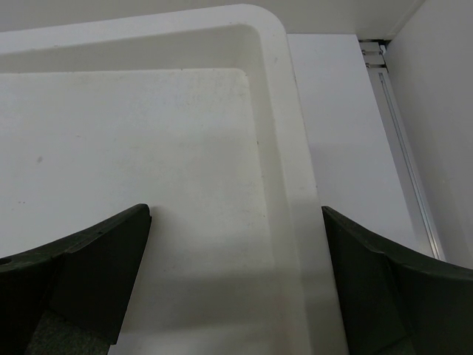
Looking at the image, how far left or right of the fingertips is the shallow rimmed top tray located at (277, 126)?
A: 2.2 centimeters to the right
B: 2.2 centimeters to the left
A
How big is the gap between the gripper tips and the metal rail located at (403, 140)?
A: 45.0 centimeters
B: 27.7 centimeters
A
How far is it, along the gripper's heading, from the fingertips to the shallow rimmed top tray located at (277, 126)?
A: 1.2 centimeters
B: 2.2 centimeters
B
